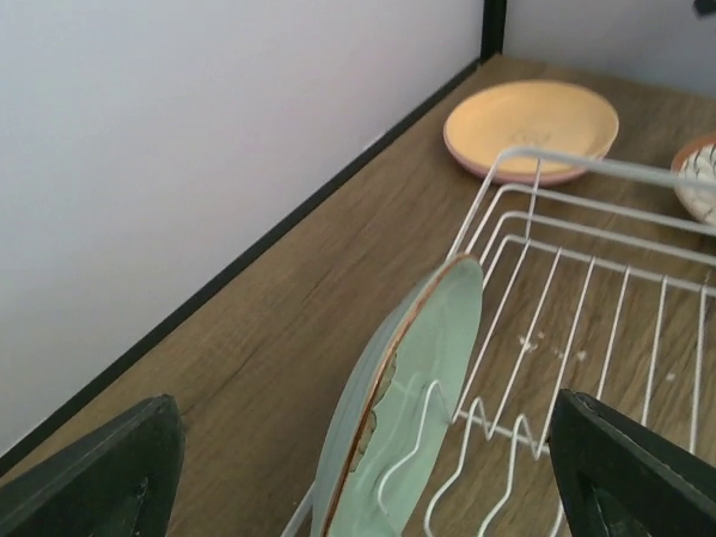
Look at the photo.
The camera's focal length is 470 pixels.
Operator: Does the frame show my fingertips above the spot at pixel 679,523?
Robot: yes
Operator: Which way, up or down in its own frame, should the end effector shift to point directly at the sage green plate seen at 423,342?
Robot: down
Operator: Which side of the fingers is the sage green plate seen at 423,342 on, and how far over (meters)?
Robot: right: 0.034 meters
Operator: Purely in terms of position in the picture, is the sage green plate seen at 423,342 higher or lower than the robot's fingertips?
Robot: higher
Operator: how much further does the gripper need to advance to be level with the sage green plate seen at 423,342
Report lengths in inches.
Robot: roughly 6.1 inches
